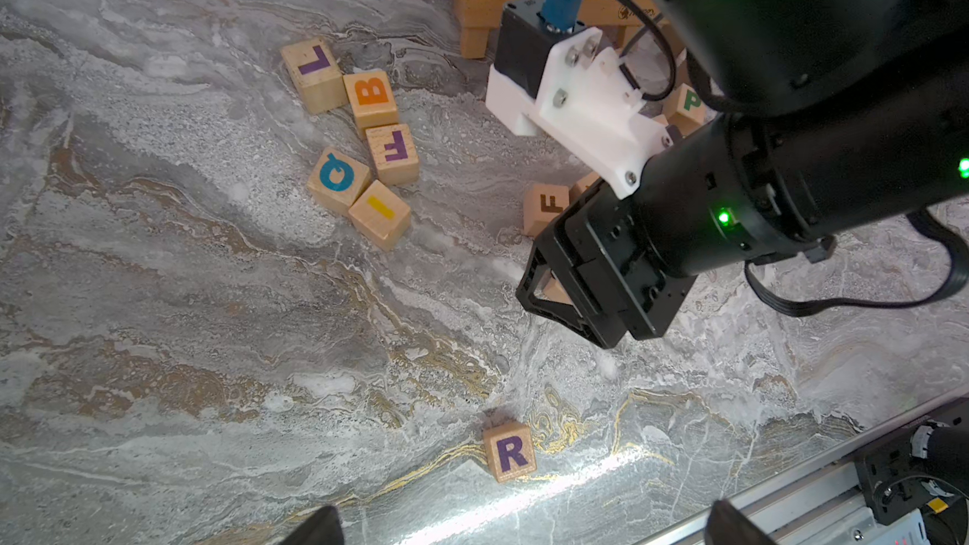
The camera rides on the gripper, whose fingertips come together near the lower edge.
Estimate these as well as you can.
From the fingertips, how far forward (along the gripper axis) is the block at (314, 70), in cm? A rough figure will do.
23 cm forward.
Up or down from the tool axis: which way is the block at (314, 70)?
You'd move up.
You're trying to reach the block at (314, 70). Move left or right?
Looks like left.
